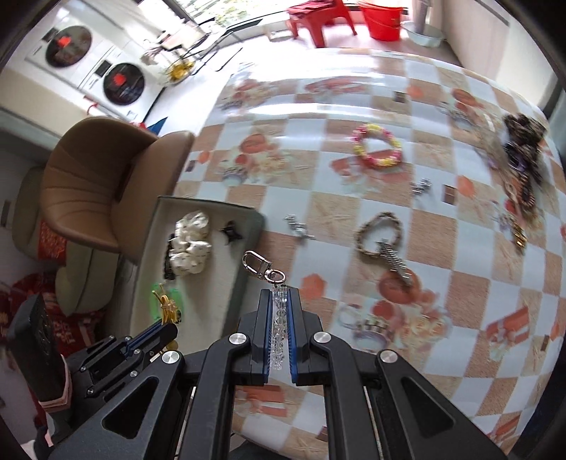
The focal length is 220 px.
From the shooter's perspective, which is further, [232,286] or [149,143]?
[149,143]

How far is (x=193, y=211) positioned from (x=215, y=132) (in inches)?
6.56

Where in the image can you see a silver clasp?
[260,267]

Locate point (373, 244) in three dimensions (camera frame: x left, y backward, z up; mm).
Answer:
(-112, -238, -3)

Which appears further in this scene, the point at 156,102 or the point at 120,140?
the point at 156,102

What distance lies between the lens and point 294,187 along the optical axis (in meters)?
0.291

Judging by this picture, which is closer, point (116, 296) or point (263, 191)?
point (263, 191)

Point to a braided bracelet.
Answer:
(380, 234)

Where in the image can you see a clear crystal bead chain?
(278, 329)

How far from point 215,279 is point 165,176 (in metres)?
0.477

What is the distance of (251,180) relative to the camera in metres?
0.319

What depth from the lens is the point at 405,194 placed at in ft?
0.764

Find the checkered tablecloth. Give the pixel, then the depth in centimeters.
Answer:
(460, 283), 18.7 centimeters

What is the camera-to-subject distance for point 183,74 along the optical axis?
5.299 feet

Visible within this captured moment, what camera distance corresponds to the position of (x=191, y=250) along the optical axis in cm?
28.9

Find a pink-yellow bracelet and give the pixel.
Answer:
(377, 145)

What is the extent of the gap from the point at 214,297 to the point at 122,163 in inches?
33.20

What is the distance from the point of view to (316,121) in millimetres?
299

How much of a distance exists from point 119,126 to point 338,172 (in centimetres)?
82.9

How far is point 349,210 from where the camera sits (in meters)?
0.257

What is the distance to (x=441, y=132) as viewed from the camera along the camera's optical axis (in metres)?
0.221

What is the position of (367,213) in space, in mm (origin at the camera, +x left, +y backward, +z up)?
(-110, -248, 34)
